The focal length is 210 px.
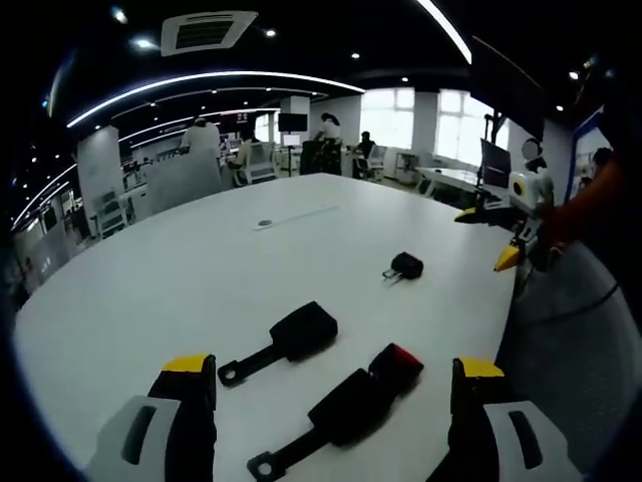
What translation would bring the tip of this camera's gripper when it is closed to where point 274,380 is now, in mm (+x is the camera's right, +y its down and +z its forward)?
(-64, 76, 82)

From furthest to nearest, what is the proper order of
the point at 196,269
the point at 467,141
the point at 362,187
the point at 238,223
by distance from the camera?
the point at 467,141
the point at 362,187
the point at 238,223
the point at 196,269

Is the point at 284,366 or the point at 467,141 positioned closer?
the point at 284,366

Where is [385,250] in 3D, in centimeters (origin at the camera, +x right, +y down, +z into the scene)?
(11.7, -1.2, 43.9)

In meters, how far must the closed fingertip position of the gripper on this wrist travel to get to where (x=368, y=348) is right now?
0.140

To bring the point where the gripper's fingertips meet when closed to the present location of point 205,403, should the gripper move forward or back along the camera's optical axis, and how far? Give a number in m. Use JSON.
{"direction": "back", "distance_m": 0.059}

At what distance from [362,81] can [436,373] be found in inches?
255.52

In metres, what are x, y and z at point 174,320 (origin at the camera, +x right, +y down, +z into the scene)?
(-0.236, 0.098, 0.246)

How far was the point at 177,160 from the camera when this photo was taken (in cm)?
89.1

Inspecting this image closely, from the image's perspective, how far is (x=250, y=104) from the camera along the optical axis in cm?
532.6

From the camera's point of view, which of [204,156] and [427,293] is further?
[204,156]

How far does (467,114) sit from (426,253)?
5.006 metres

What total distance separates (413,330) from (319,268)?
0.638 feet

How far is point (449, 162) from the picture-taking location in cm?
389.5

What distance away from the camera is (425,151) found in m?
4.194

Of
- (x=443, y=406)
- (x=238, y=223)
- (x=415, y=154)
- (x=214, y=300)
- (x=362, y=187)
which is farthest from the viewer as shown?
(x=415, y=154)

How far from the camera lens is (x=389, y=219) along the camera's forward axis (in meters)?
0.594

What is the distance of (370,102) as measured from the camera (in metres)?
4.637

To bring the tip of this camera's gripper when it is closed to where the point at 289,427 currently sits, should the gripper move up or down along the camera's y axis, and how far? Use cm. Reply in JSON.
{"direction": "down", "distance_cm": 10.5}

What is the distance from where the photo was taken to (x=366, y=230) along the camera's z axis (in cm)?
52.1

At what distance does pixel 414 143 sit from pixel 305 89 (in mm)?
3463

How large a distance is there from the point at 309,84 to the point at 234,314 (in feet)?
21.149

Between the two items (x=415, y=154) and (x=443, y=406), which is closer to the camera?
(x=443, y=406)

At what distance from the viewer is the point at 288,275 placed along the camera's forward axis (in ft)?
1.176

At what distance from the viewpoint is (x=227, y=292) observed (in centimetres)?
31.2

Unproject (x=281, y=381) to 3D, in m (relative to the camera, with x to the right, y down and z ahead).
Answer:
(-0.053, 0.135, 0.198)

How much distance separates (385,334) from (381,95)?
239.96 inches
